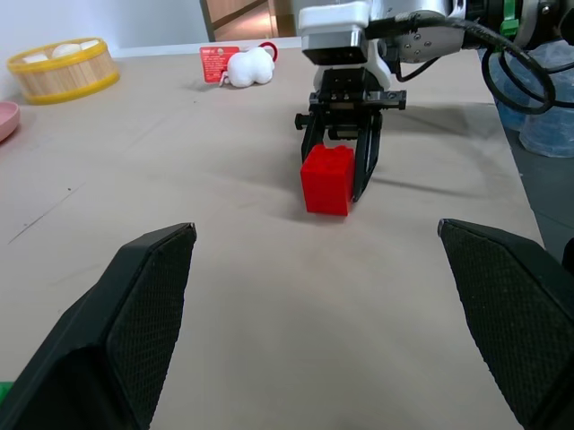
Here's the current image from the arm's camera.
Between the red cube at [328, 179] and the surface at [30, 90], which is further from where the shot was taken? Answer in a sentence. Ranking the surface at [30, 90] and the red cube at [328, 179] by depth, the farther comes out as the surface at [30, 90].
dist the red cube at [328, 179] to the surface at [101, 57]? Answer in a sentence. The red cube at [328, 179] and the surface at [101, 57] sit about 55.9 cm from each other.
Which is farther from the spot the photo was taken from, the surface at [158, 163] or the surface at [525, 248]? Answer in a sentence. Between the surface at [158, 163] and the surface at [525, 248], the greater distance from the camera belongs to the surface at [158, 163].
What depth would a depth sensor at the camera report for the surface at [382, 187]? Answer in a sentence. The surface at [382, 187] appears at a camera distance of 28.5 cm.
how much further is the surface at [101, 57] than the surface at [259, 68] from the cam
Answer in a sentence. Behind the surface at [259, 68], at a greater camera distance, sits the surface at [101, 57], by 10.5 cm.
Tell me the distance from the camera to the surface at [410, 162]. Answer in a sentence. From the viewpoint of this photo, the surface at [410, 162] is 30.9 cm away.
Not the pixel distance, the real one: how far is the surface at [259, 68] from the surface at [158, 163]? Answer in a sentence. The distance from the surface at [259, 68] to the surface at [158, 163] is 22.2 cm.
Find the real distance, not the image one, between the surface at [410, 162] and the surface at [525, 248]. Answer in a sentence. The Euclidean distance from the surface at [410, 162] to the surface at [525, 248] measures 24.8 cm.
